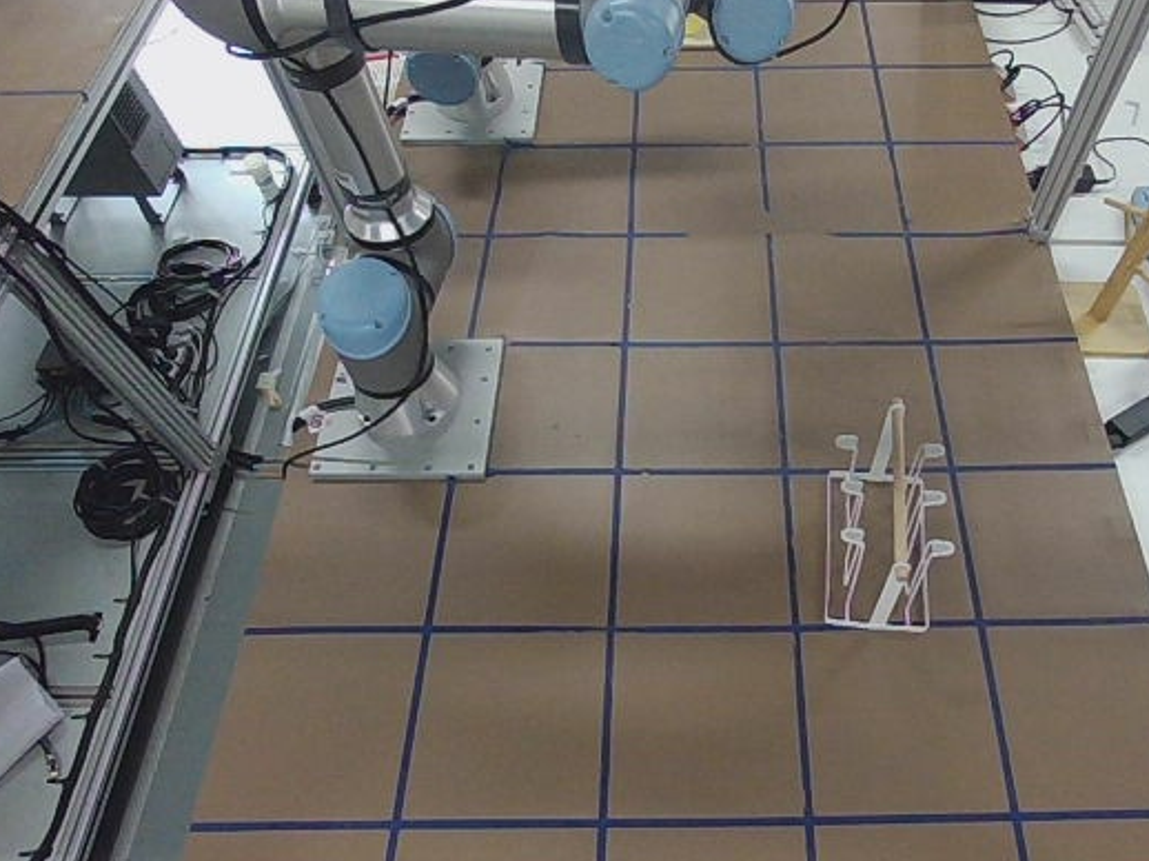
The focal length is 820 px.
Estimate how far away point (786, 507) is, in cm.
115.0
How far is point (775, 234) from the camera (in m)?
1.425
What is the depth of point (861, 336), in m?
1.306
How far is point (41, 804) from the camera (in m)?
1.586
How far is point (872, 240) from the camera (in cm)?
140.9
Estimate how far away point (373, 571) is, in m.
1.105
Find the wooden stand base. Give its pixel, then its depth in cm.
(1114, 313), 139.5 cm
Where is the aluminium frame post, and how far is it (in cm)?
(1121, 43), 110.9 cm
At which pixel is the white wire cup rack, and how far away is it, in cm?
(872, 558), 110.5 cm
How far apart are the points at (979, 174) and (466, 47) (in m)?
1.089
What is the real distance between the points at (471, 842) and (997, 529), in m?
0.784
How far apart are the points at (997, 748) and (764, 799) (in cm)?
28.7
